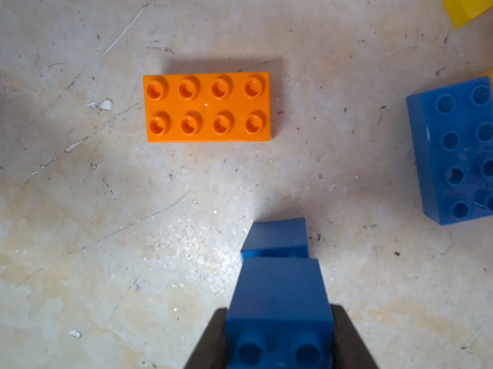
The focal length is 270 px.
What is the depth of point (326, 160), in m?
0.16
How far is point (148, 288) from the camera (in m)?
0.18
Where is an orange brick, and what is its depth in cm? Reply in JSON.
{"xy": [204, 106], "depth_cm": 14.0}
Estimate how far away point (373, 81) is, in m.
0.15
